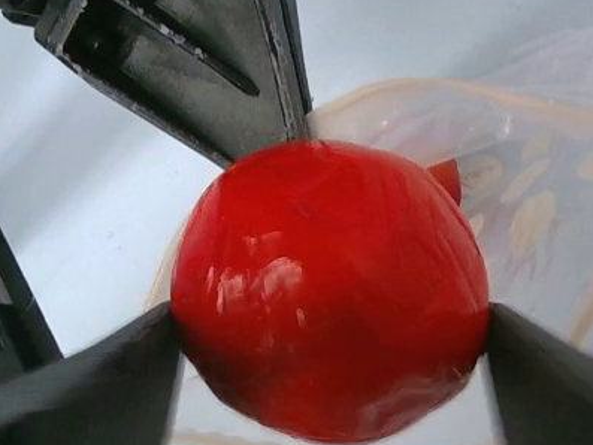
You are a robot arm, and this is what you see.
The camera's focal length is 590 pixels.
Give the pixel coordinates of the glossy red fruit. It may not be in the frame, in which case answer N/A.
x=332, y=260
